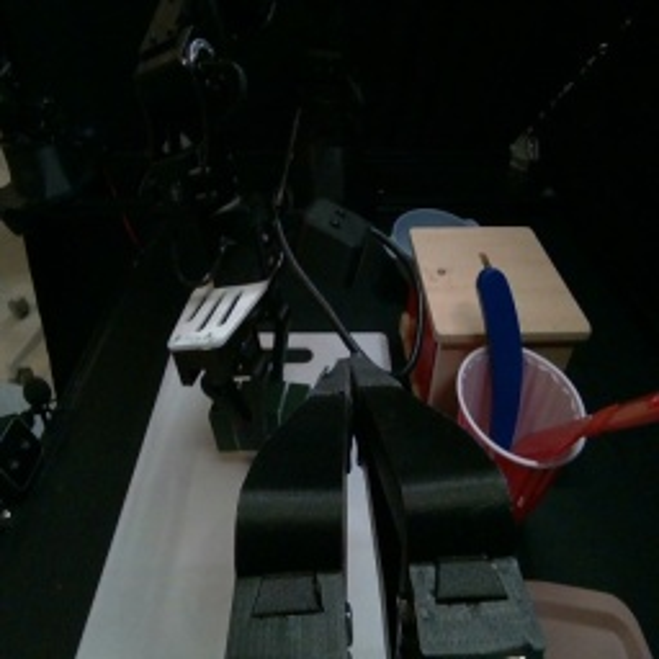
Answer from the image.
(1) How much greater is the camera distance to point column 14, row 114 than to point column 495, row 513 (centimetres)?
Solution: About 64.8 cm
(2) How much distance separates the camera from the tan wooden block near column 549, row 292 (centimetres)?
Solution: About 42.0 cm
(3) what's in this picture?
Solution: A black gripper over a dark work surface with a white board, a light wooden box, a red cup holding a blue curved object and a red handle, and another robot arm at the back left.
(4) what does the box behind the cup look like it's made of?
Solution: Light-colored wood
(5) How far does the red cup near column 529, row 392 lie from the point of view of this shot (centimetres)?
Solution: About 37.4 cm
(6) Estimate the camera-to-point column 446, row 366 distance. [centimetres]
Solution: About 41.1 cm
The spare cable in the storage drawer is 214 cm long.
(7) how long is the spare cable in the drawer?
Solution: 214 cm
